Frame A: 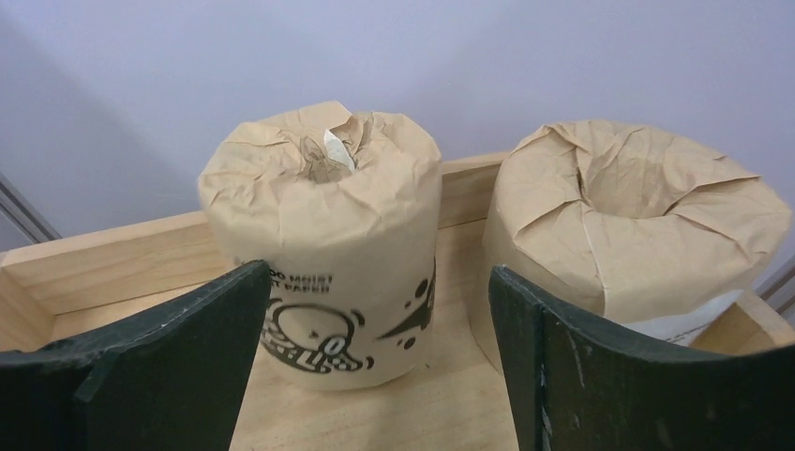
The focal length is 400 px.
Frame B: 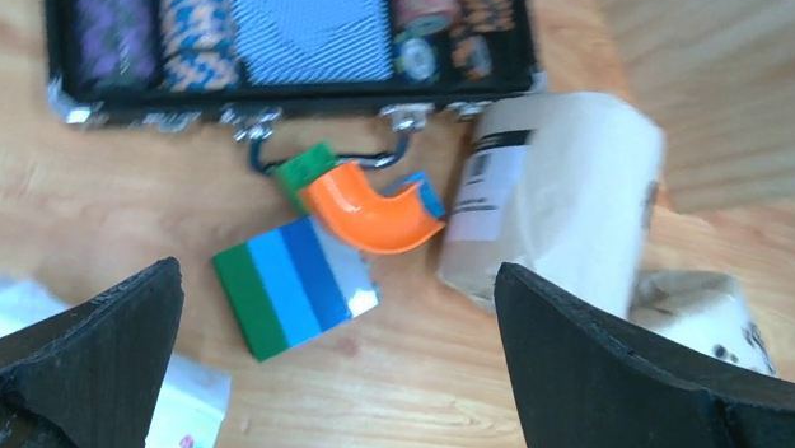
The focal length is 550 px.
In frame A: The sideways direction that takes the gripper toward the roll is left.
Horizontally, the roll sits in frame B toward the right.
